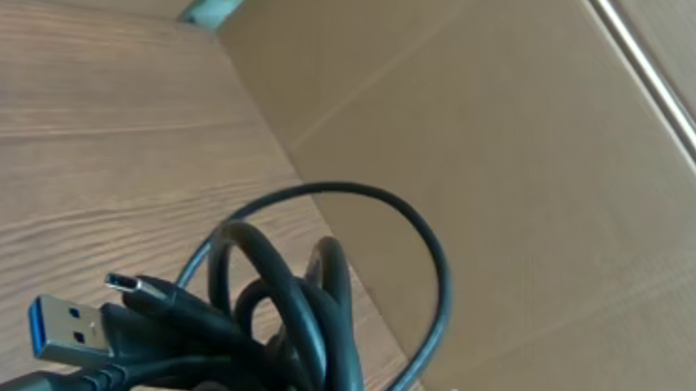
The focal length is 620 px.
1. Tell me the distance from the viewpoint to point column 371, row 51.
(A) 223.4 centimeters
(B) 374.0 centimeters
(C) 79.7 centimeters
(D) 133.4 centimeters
(C)
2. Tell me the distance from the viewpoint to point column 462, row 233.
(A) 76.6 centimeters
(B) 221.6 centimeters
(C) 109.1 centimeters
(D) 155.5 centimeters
(A)
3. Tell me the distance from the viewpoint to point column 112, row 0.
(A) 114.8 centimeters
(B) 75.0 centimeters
(B)
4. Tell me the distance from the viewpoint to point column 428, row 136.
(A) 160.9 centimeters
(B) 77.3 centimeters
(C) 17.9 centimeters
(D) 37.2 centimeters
(B)
